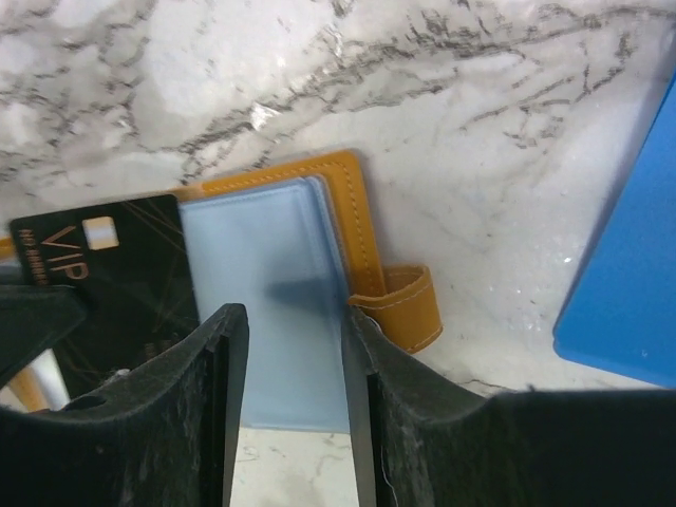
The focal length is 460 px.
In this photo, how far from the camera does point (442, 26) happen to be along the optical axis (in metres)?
0.130

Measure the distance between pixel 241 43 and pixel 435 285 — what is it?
10.2 centimetres

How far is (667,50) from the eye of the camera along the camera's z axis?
120 mm

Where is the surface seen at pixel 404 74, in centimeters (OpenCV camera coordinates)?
(1.9, -5.3, 13.7)

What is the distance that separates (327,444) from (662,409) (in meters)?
0.177

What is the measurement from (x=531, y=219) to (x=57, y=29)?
0.177 m

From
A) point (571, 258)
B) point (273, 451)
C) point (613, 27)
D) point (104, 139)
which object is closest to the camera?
point (613, 27)

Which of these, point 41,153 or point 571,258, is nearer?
point 571,258

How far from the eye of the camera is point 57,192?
18.6 cm

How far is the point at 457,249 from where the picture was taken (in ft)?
0.496

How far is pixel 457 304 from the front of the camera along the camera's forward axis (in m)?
0.158

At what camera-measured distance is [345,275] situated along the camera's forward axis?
15.1 centimetres

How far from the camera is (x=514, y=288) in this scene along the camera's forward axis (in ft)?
0.494

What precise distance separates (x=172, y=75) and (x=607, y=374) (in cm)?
17.6

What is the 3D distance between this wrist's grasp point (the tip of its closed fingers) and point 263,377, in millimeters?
38

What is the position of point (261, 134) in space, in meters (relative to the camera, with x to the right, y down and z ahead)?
(-0.026, -0.040, 0.155)

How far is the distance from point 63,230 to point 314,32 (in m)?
0.103

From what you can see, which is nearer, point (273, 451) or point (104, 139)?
point (104, 139)

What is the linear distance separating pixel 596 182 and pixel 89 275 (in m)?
0.163

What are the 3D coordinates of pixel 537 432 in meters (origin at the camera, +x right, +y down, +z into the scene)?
(0.014, 0.012, 0.032)

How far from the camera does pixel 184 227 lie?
0.159 m

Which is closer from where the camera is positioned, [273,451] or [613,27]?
[613,27]

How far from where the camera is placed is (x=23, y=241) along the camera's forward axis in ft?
0.467

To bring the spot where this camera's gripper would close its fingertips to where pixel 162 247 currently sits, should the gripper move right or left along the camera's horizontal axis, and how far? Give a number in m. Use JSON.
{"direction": "left", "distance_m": 0.047}

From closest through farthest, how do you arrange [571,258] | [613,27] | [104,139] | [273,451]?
[613,27], [571,258], [104,139], [273,451]

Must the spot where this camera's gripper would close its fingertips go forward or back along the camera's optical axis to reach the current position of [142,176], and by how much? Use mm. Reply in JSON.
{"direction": "forward", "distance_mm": 24}

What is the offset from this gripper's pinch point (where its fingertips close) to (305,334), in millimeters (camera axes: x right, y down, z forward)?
(3, 9, 12)
